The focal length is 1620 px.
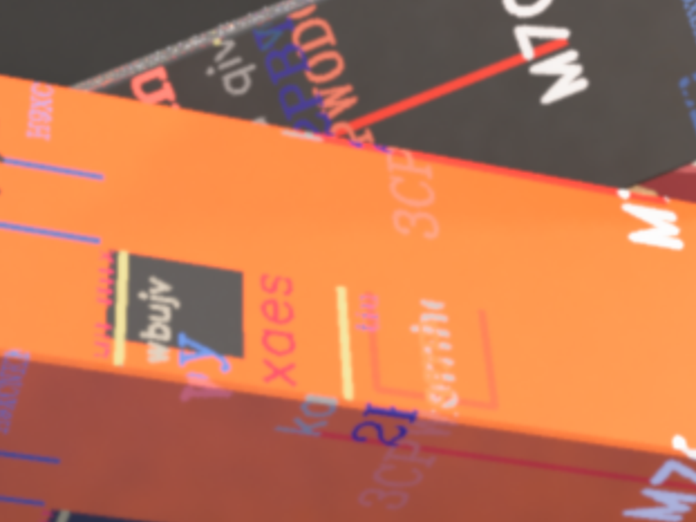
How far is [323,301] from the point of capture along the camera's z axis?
0.257 meters

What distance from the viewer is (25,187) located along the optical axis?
0.252 m

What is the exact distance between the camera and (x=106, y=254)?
0.249 metres

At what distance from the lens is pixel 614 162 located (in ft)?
1.021

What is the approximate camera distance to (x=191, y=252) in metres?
0.254

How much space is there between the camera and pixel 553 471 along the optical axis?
0.264 m

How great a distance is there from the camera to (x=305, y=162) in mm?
275

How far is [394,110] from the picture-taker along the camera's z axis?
0.306 meters
